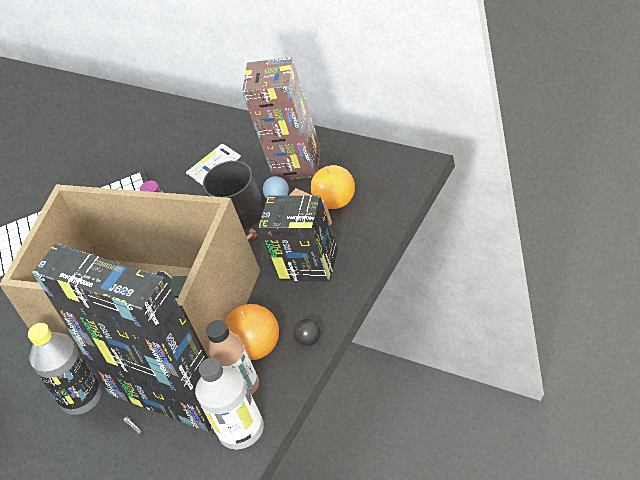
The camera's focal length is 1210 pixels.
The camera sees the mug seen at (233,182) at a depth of 6.5 ft.
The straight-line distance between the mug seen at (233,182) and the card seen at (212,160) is 0.4 ft.
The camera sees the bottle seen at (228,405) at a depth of 5.3 ft.
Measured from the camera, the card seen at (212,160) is 6.9 ft away.
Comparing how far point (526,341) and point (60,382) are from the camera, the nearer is point (60,382).
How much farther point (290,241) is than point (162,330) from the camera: 0.8 ft.
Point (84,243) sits 6.4 ft from the camera.
